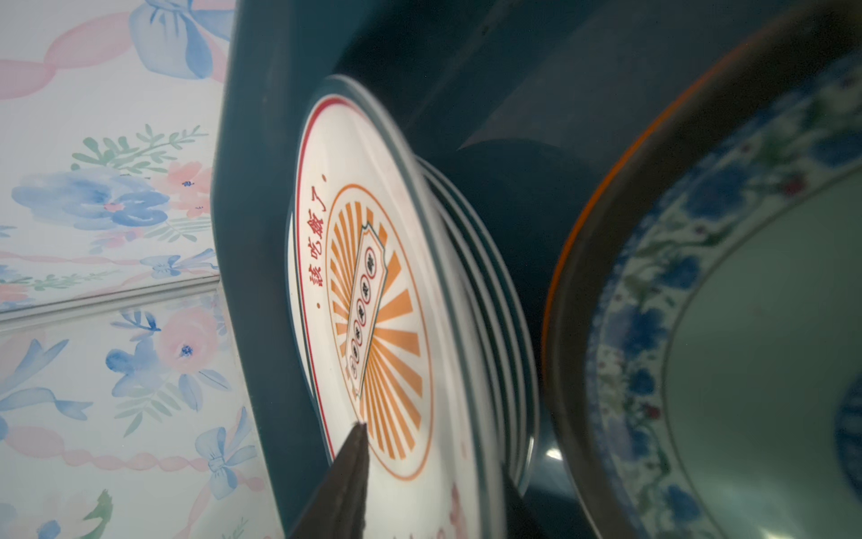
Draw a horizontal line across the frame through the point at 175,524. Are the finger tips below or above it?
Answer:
above
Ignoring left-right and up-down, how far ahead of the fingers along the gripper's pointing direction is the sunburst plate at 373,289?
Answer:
4.7 centimeters
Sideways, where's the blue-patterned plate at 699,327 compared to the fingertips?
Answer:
6.5 centimeters right
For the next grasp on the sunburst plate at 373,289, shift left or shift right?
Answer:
left
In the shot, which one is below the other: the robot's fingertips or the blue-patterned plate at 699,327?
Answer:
the robot's fingertips
